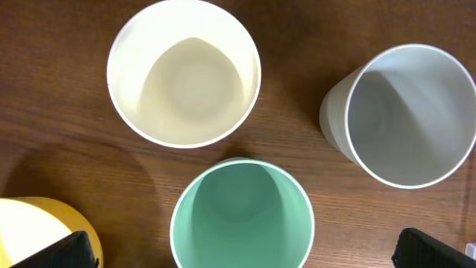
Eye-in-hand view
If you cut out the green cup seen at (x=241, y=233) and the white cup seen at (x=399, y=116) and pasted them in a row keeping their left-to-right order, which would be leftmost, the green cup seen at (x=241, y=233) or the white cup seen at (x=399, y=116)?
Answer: The green cup.
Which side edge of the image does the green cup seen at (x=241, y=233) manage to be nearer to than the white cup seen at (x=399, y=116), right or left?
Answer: Left.
